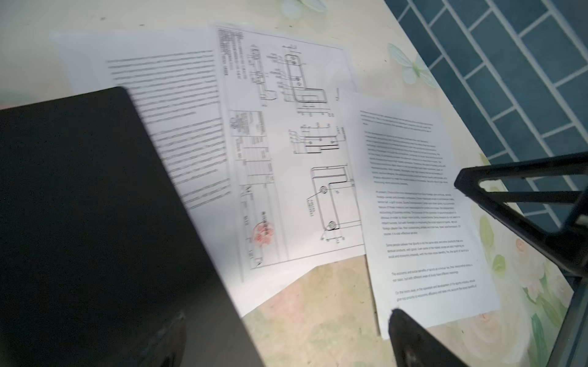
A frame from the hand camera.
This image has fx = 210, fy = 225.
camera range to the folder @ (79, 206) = 0.160 m.
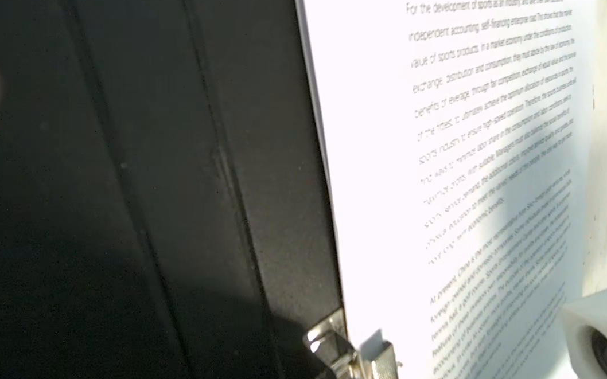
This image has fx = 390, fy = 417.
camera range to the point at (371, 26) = 0.100 m.
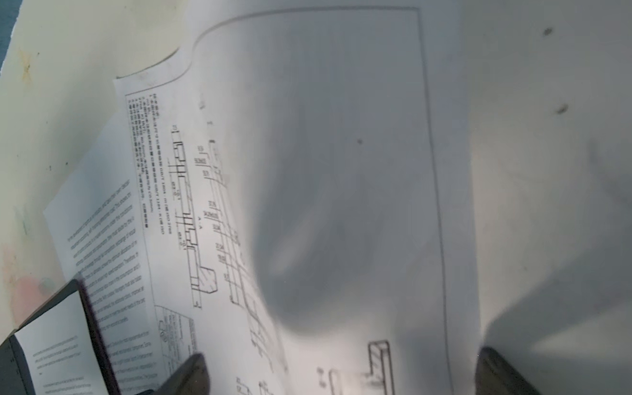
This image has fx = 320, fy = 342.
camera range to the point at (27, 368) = 0.396 m.
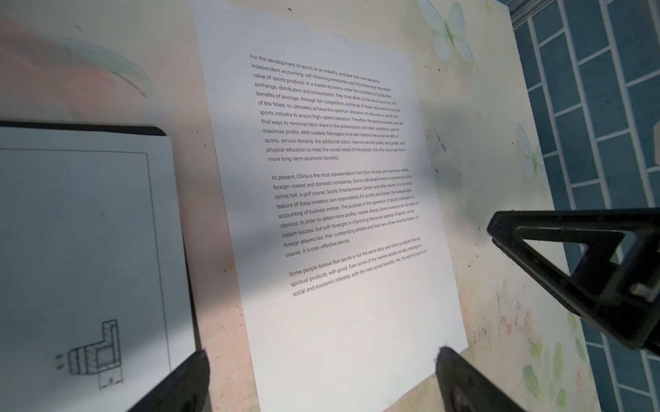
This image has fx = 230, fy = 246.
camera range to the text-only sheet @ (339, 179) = 0.189 m.
